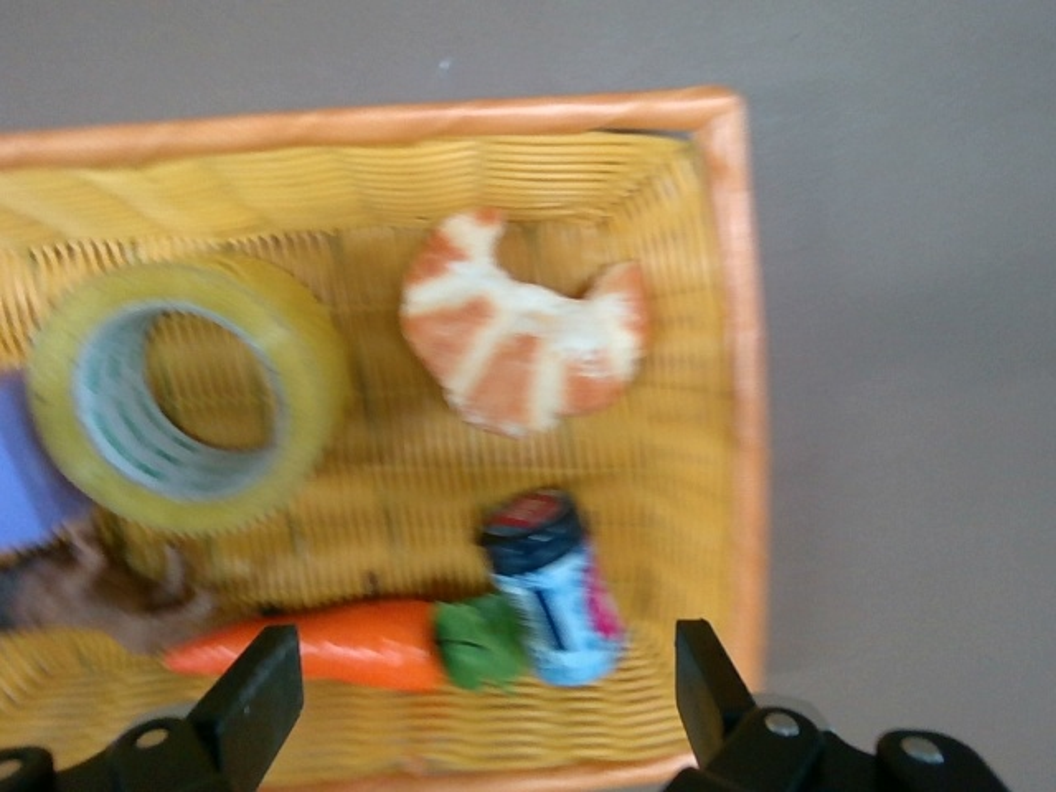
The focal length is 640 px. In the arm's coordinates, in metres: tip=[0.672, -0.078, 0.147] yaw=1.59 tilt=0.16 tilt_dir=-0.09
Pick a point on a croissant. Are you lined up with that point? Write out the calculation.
Croissant: at (522, 355)
Going straight down, the gripper lands at: (511, 439)
Offset right in the picture: about 0.007 m
Offset up in the picture: about 0.051 m
Picture right, in the arm's axes = (cos(yaw), sin(yaw)) = (cos(1.59), sin(1.59)) = (-0.019, 1.000)
Picture up, in the arm's axes = (-sin(yaw), cos(yaw)) = (-1.000, -0.019)
Move = offset right * picture right + offset up * picture up = 0.007 * (-0.019, 1.000) + 0.051 * (-1.000, -0.019) = (-0.051, 0.006) m
New position = tip + move = (0.672, -0.078) + (-0.051, 0.006) = (0.621, -0.072) m
Length of the move = sqrt((-0.051)^2 + 0.006^2) = 0.051 m
Lined up (within 0.02 m)? 0.051 >= 0.02, so no
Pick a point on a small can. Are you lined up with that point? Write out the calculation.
Small can: at (537, 543)
Going straight down, the gripper lands at: (511, 439)
Offset right in the picture: about 0.012 m
Offset up in the picture: about -0.032 m
Picture right, in the arm's axes = (cos(yaw), sin(yaw)) = (cos(1.59), sin(1.59)) = (-0.019, 1.000)
Picture up, in the arm's axes = (-sin(yaw), cos(yaw)) = (-1.000, -0.019)
Move = offset right * picture right + offset up * picture up = 0.012 * (-0.019, 1.000) + (-0.032) * (-1.000, -0.019) = (0.032, 0.013) m
New position = tip + move = (0.672, -0.078) + (0.032, 0.013) = (0.704, -0.065) m
Length of the move = sqrt(0.032^2 + 0.013^2) = 0.035 m
Lined up (within 0.02 m)? 0.035 >= 0.02, so no
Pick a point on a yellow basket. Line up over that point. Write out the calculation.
Yellow basket: at (603, 180)
Going straight down, the gripper lands at: (511, 439)
Offset right in the picture: about 0.038 m
Offset up in the picture: about 0.114 m
Picture right, in the arm's axes = (cos(yaw), sin(yaw)) = (cos(1.59), sin(1.59)) = (-0.019, 1.000)
Picture up, in the arm's axes = (-sin(yaw), cos(yaw)) = (-1.000, -0.019)
Move = offset right * picture right + offset up * picture up = 0.038 * (-0.019, 1.000) + 0.114 * (-1.000, -0.019) = (-0.115, 0.036) m
New position = tip + move = (0.672, -0.078) + (-0.115, 0.036) = (0.557, -0.042) m
Length of the move = sqrt((-0.115)^2 + 0.036^2) = 0.121 m
Lined up already (within 0.02 m)? 0.121 >= 0.02, so no
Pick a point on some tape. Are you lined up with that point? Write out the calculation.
Tape: at (108, 436)
Going straight down, the gripper lands at: (511, 439)
Offset right in the picture: about -0.162 m
Offset up in the picture: about 0.018 m
Picture right, in the arm's axes = (cos(yaw), sin(yaw)) = (cos(1.59), sin(1.59)) = (-0.019, 1.000)
Picture up, in the arm's axes = (-sin(yaw), cos(yaw)) = (-1.000, -0.019)
Move = offset right * picture right + offset up * picture up = -0.162 * (-0.019, 1.000) + 0.018 * (-1.000, -0.019) = (-0.015, -0.162) m
New position = tip + move = (0.672, -0.078) + (-0.015, -0.162) = (0.657, -0.240) m
Length of the move = sqrt((-0.015)^2 + (-0.162)^2) = 0.163 m
Lined up (within 0.02 m)? 0.163 >= 0.02, so no
